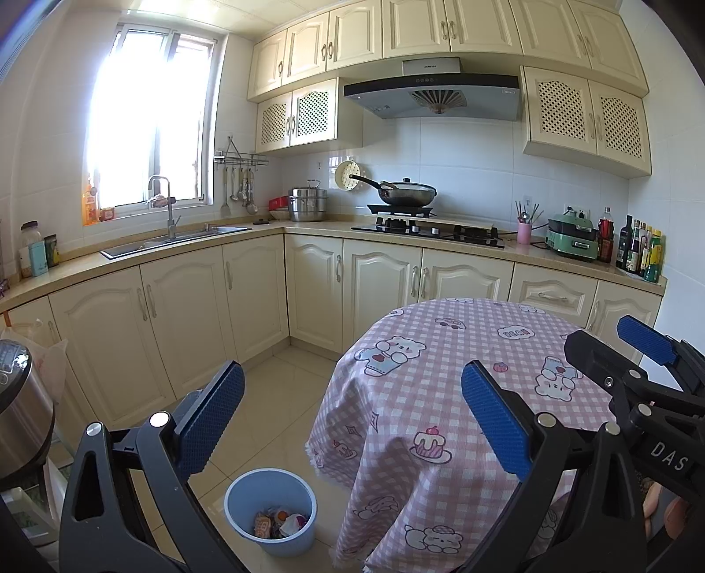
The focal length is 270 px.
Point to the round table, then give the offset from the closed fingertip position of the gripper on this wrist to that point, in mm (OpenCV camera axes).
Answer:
(441, 353), offset (151, 78, 308)

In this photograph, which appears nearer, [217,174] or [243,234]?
[243,234]

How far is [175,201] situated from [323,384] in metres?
1.334

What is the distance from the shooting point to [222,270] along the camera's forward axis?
1.199 meters

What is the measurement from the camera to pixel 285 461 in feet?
2.966

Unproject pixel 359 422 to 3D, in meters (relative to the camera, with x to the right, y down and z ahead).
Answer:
(0.011, 0.228, 0.421)

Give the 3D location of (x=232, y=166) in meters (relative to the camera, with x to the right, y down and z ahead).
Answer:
(-0.867, -0.873, 1.698)

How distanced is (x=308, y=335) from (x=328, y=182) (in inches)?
44.48

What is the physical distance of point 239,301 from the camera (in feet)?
4.347

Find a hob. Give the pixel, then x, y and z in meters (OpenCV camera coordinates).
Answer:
[432,232], at (0.372, -0.257, 1.221)

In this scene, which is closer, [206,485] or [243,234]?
[206,485]

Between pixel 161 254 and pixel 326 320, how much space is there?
0.953 m

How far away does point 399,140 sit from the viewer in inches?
63.14

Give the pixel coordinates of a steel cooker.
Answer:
[22,410]

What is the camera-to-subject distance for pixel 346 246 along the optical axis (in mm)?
1347

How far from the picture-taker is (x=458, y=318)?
0.572 meters

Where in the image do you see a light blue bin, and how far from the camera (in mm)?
[271, 507], 638 mm

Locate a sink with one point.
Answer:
(179, 238)

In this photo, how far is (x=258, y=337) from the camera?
1498mm

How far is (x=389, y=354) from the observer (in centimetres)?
43.5

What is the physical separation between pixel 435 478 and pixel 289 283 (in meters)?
1.484

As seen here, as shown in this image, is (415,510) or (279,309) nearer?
(415,510)
